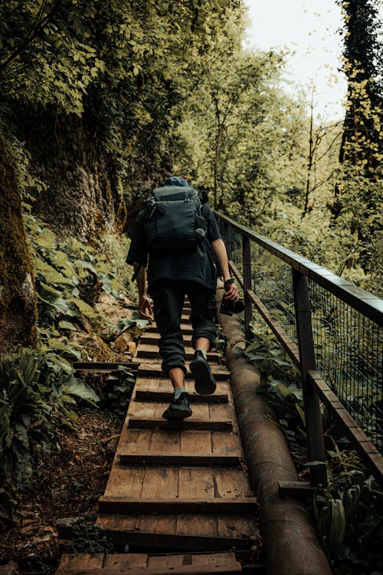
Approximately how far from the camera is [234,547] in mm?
2205

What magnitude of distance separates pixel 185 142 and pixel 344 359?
13.5m

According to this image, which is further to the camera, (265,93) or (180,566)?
(265,93)

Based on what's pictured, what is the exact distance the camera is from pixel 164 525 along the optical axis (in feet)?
7.54

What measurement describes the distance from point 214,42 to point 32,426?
1130cm

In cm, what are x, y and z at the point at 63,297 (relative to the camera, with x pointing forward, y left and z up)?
(473, 144, -12)

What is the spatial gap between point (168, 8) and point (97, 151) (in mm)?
3424

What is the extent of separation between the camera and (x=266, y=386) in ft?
11.1

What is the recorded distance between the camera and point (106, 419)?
3.81 m

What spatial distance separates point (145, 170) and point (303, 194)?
229 inches

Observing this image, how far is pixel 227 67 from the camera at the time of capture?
12.8 metres

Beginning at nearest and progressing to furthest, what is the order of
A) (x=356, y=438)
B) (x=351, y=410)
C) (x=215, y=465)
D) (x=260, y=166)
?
1. (x=356, y=438)
2. (x=351, y=410)
3. (x=215, y=465)
4. (x=260, y=166)

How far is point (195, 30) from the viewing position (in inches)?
234

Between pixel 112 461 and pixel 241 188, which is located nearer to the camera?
pixel 112 461

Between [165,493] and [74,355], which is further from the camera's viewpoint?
[74,355]

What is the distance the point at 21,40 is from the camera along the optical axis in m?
4.05

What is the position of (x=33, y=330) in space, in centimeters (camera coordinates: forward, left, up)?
(336, 126, -34)

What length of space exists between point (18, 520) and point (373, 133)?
42.4ft

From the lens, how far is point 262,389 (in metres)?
3.35

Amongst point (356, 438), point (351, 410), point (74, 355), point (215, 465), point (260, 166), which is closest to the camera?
point (356, 438)

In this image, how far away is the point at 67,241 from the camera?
22.7ft

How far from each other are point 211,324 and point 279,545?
172cm

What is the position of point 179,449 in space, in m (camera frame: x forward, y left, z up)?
(2.90, 0.08, -1.11)
